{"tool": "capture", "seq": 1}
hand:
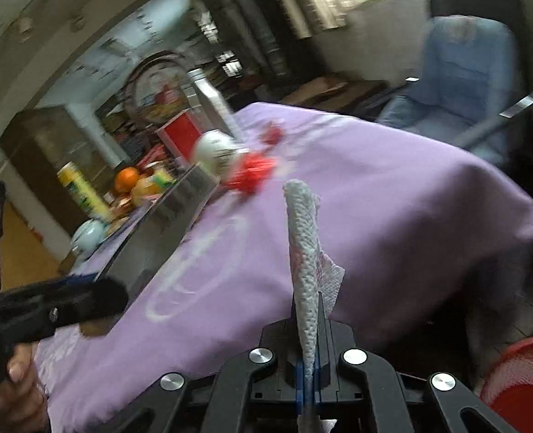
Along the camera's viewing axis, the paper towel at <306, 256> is 3.4 inches out.
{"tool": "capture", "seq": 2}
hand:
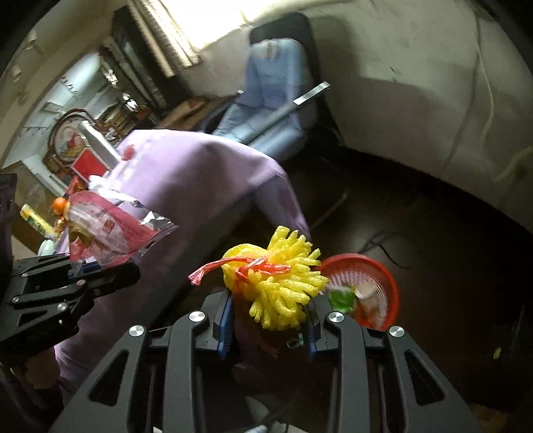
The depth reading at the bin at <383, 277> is 14.7 inches.
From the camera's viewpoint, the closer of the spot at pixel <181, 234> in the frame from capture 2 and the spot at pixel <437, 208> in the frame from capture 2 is the spot at pixel <181, 234> in the frame from capture 2.
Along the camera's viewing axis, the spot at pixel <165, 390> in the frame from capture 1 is 2.5 inches out.
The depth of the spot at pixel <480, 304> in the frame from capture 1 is 12.1 inches.
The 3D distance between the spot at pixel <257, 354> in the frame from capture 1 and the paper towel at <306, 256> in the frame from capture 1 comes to 1.3 inches.
